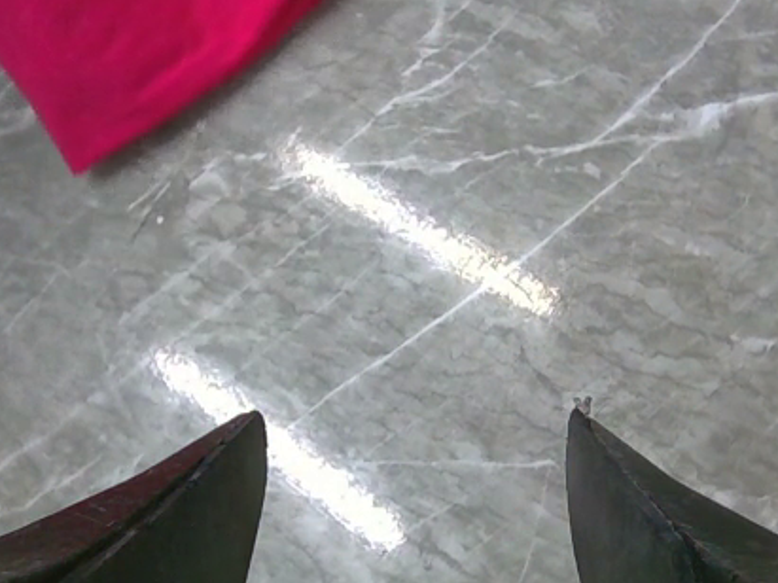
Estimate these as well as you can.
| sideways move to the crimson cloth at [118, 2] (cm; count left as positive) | +17.0 |
